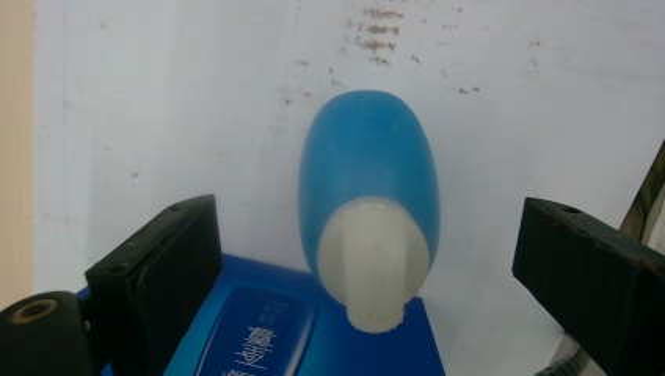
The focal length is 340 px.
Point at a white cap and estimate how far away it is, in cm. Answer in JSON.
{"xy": [372, 245], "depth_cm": 9.4}
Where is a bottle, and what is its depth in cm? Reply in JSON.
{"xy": [367, 187], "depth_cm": 10.7}
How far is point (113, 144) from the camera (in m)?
0.292
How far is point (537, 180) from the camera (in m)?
0.280
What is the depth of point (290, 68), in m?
0.267
